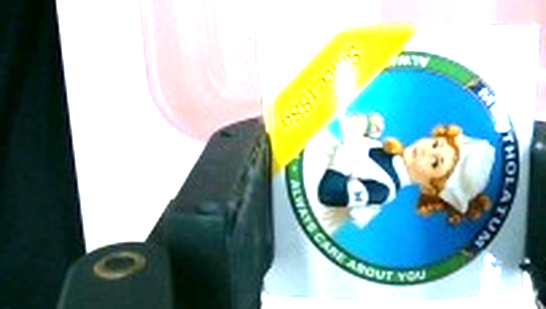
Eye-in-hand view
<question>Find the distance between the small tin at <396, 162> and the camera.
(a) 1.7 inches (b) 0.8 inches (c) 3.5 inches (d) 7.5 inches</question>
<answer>c</answer>
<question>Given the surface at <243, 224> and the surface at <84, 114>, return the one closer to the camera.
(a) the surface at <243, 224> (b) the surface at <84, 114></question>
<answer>a</answer>
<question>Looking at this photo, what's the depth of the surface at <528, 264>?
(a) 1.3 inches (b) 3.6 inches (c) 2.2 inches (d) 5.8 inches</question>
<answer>b</answer>
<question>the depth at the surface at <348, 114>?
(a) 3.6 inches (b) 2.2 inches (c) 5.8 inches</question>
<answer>a</answer>
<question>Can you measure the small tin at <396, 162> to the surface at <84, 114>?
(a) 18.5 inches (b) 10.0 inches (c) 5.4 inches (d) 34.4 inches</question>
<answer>b</answer>
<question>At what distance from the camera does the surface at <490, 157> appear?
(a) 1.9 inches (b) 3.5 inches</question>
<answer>b</answer>
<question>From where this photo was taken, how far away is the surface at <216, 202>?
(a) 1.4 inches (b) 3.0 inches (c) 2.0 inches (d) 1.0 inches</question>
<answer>b</answer>
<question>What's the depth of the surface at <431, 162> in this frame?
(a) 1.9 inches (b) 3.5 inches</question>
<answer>b</answer>
